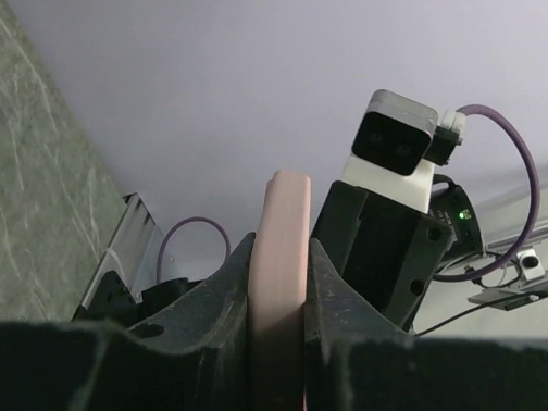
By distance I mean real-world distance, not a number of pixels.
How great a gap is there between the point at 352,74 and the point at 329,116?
0.076 metres

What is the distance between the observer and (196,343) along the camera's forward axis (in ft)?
0.232

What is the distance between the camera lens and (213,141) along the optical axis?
755mm

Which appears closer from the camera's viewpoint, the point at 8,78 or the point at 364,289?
the point at 364,289

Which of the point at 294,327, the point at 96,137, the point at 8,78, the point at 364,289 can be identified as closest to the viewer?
the point at 294,327

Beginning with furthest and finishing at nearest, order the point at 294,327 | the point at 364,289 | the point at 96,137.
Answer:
the point at 96,137
the point at 364,289
the point at 294,327

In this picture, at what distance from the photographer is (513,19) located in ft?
2.310

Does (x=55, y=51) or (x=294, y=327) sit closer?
(x=294, y=327)

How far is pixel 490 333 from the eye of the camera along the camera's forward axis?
3.983 ft

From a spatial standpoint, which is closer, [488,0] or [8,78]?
[8,78]

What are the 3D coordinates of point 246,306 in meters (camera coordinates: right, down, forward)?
(-0.005, 0.020, 0.094)

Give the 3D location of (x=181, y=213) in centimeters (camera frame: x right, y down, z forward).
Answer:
(-15.9, 1.3, 82.6)

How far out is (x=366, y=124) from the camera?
0.279m

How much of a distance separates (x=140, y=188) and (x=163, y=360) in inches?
30.76

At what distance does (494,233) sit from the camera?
84.8 centimetres

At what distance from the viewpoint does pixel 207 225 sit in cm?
84.1

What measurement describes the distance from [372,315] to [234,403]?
2.9 centimetres

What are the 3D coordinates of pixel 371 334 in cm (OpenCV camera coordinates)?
(1.6, 2.1, 7.6)

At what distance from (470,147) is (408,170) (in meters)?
0.608

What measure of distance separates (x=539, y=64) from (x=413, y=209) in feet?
2.126

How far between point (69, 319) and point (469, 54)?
26.74 inches

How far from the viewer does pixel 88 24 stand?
65.4cm

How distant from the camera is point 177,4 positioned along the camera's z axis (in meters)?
0.644
